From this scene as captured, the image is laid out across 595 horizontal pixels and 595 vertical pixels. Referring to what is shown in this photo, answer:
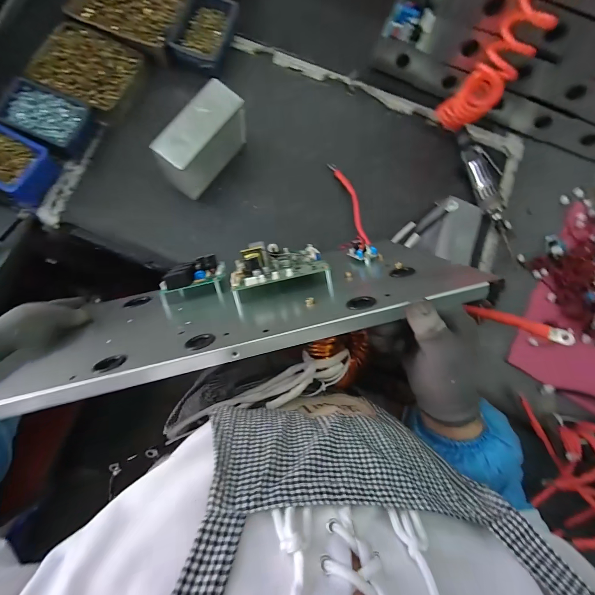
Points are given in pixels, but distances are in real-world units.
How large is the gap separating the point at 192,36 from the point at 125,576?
85.1cm

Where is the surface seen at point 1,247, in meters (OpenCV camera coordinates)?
(-0.527, -0.088, 0.545)

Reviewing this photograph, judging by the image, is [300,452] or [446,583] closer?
[446,583]

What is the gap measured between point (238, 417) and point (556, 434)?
0.601 m

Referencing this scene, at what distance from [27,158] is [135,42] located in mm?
316

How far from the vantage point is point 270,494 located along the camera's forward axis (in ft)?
0.660

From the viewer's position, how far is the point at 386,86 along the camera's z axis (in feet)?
2.303

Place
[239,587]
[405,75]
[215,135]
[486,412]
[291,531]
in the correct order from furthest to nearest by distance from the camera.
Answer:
[405,75], [215,135], [486,412], [291,531], [239,587]

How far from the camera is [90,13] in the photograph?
0.632 m

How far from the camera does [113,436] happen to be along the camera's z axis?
1.022 m

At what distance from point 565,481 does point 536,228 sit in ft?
1.667

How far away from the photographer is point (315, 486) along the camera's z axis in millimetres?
211

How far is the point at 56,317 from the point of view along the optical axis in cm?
39.6

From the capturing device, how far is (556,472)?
546mm

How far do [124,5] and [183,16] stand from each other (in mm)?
146

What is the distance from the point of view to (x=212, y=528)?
179 mm

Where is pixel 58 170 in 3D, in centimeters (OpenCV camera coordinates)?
(-45.3, -24.1, 58.3)

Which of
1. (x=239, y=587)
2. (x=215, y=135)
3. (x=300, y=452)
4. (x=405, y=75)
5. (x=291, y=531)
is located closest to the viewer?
(x=239, y=587)

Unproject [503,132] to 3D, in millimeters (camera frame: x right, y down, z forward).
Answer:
(490, -392, 729)

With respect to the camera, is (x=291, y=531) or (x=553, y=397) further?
(x=553, y=397)

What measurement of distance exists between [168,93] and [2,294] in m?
0.492

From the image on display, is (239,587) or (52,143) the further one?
(52,143)

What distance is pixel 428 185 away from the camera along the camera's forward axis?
2.020 ft
